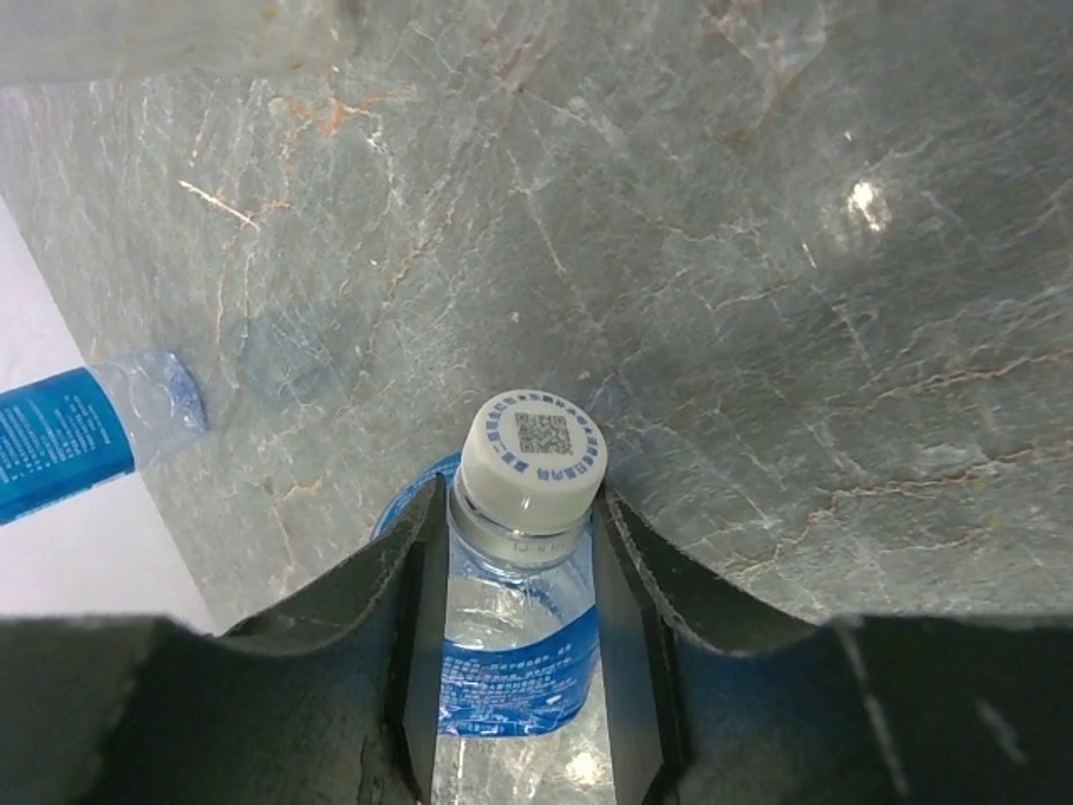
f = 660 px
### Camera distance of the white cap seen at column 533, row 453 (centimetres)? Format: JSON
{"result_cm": 13.1}

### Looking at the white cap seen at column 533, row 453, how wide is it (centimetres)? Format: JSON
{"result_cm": 2.8}

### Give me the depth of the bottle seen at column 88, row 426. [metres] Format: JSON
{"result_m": 0.332}

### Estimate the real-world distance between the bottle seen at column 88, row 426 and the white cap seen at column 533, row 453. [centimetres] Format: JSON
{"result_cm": 30.4}

